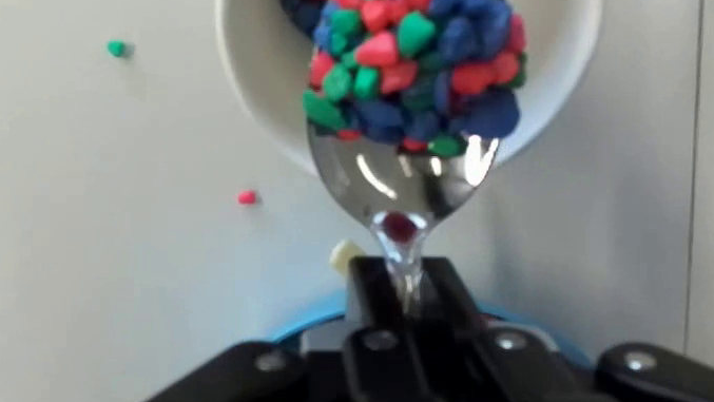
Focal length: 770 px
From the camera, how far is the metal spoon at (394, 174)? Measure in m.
The camera is 0.161 m from the metal spoon at (394, 174).

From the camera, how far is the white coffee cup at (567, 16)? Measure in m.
The camera is 0.192 m from the white coffee cup at (567, 16).

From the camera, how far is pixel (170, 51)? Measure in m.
The camera is 0.293 m from pixel (170, 51).

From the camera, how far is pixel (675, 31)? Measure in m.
The camera is 0.309 m from pixel (675, 31).

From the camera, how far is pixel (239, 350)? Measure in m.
The camera is 0.120 m from pixel (239, 350).

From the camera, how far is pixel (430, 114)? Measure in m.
The camera is 0.155 m from pixel (430, 114).

